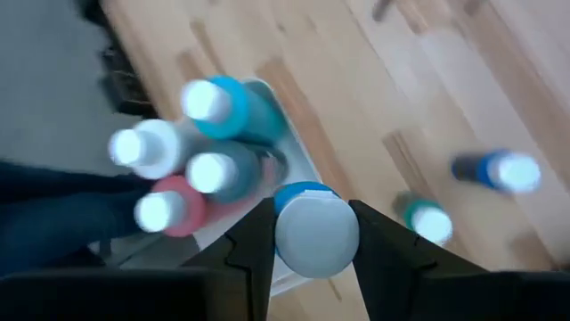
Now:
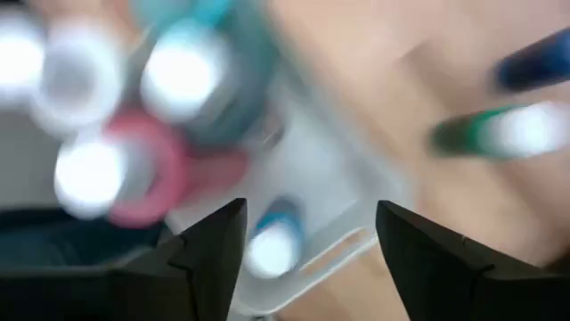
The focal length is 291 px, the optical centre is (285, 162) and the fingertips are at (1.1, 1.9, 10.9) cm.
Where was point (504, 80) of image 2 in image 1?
[455, 173]
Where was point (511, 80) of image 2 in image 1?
[458, 175]
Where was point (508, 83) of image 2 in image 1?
[458, 176]
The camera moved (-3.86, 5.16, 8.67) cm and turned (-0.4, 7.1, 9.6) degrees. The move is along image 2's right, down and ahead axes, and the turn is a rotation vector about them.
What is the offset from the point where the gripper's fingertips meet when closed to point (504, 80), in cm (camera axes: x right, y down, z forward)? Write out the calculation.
In image 1: (455, 173)
Lens distortion: small
Without the rotation = (455, 173) rotated by (0.4, -7.1, -9.6) degrees = (409, 146)
Disparity in x = 409 - 504 = -95 px
Pixels from centre = 409 - 285 = 124 px
Depth = (focal length * move right - pixels from centre * move ahead) / disparity = (291 * (-3.86) - 124 * 8.67) / (-95) = (-1123.26 - 1075.08) / (-95) = -2198.34 / (-95) = 23.1 cm
Right of the camera: about 17.6 cm
Down from the camera: about -6.6 cm
From the fingertips = (right, down, depth) - fingertips = (17.6, -6.6, 23.1) - (1.1, 1.9, 10.9) = (16.5, -8.5, 12.2) cm
Is that point where the fingertips would close? no
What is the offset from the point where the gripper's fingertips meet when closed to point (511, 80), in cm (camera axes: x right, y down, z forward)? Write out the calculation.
In image 1: (458, 175)
Lens distortion: small
Without the rotation = (458, 175) rotated by (0.4, -7.1, -9.6) degrees = (412, 148)
Disparity in x = 412 - 511 = -99 px
Pixels from centre = 412 - 285 = 127 px
Depth = (focal length * move right - pixels from centre * move ahead) / disparity = (291 * (-3.86) - 127 * 8.67) / (-99) = (-1123.26 - 1101.09) / (-99) = -2224.35 / (-99) = 22.5 cm
Right of the camera: about 17.7 cm
Down from the camera: about -6.3 cm
From the fingertips = (right, down, depth) - fingertips = (17.7, -6.3, 22.5) - (1.1, 1.9, 10.9) = (16.6, -8.2, 11.6) cm
Is that point where the fingertips would close? no
